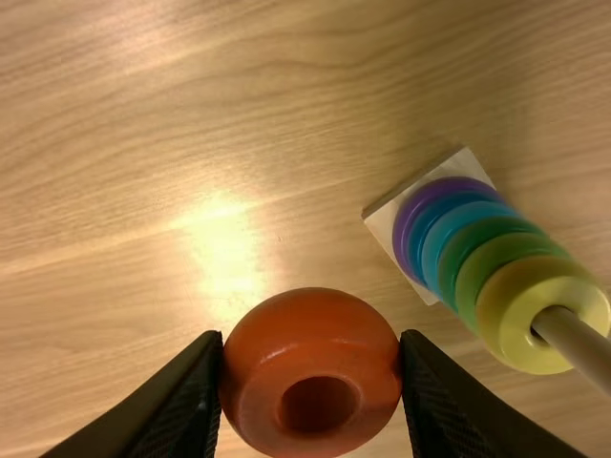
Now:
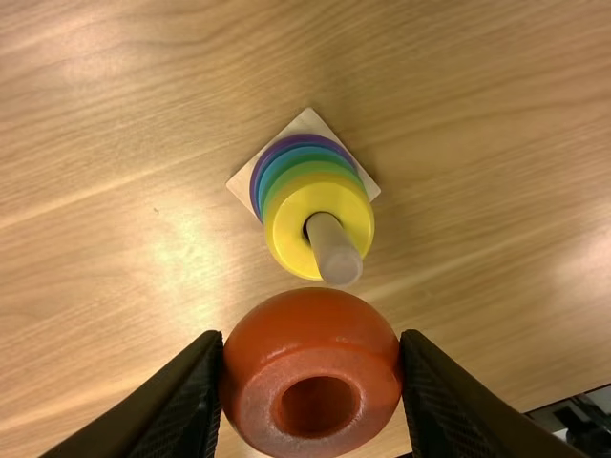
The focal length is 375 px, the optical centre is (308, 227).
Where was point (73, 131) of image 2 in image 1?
[206, 150]
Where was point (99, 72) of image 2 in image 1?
[242, 91]
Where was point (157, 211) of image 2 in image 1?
[279, 238]
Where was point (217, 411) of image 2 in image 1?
on the gripper
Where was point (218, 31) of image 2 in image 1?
[374, 56]
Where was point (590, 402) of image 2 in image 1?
out of view
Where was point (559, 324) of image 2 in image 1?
out of view
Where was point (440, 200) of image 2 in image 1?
[580, 251]
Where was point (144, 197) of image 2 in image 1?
[269, 223]
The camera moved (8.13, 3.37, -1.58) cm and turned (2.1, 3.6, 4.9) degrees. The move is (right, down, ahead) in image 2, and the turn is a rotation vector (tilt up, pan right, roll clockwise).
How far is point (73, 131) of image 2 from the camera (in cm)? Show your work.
Same point in image 1: (206, 150)
Lens distortion: small
With the camera's turn undone = (206, 150) rotated by (-2.1, -3.6, -4.9) degrees = (175, 173)
Disparity in x = 175 − 73 = 102 px
Pixels from centre = 175 − 308 = -133 px
Depth = (focal length × move right − pixels from centre × move ahead) ÷ disparity = (375 × 8.13 − (-133) × (-1.58)) ÷ 102 = (3048.75 − 210.14) ÷ 102 = 2838.61 ÷ 102 = 27.8 cm
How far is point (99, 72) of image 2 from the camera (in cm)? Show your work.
Same point in image 1: (242, 91)
Lens distortion: small
With the camera's turn undone = (242, 91) rotated by (-2.1, -3.6, -4.9) degrees = (208, 112)
Disparity in x = 208 − 99 = 109 px
Pixels from centre = 208 − 308 = -100 px
Depth = (focal length × move right − pixels from centre × move ahead) ÷ disparity = (375 × 8.13 − (-100) × (-1.58)) ÷ 109 = (3048.75 − 158) ÷ 109 = 2890.75 ÷ 109 = 26.5 cm
